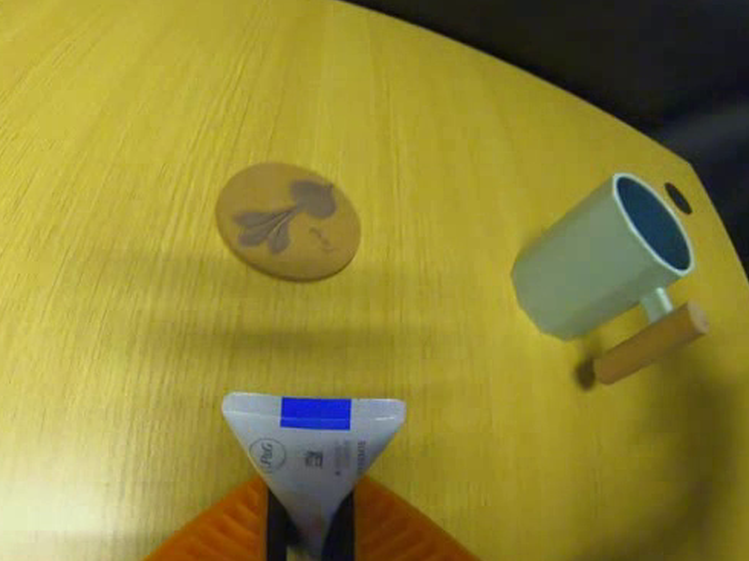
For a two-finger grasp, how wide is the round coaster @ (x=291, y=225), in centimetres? Approximately 8.9 centimetres.
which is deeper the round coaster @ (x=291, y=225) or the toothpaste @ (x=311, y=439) That would be the round coaster.
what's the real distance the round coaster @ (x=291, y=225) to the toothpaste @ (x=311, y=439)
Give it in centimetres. That's roughly 18.9 centimetres.
